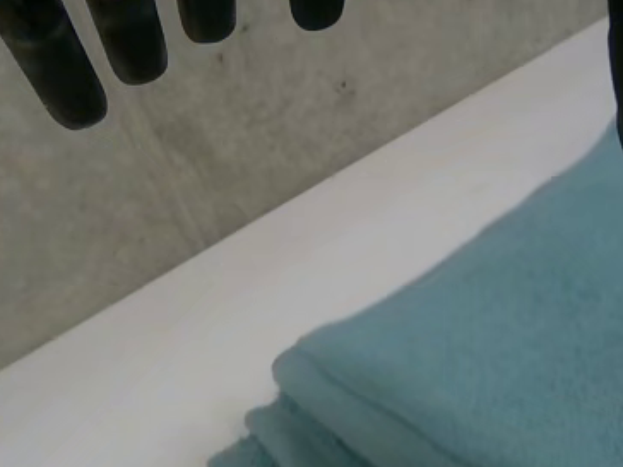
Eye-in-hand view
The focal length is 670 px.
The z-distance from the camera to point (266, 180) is 0.676 m.
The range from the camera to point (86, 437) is 0.451 m.
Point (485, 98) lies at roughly 0.768 m from the camera.
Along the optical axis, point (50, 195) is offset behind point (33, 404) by 0.078 m.
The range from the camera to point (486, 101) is 0.756 m.
